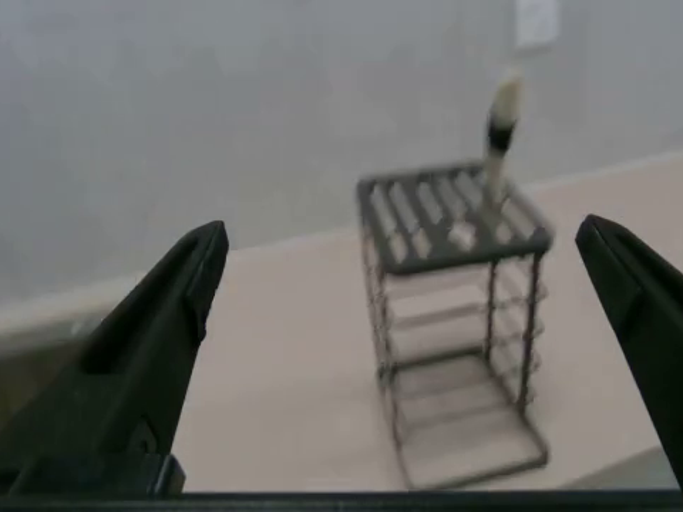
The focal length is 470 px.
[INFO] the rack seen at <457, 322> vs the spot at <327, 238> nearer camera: the rack seen at <457, 322>
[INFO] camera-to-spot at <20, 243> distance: 708 millimeters
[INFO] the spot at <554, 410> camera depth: 399 millimeters
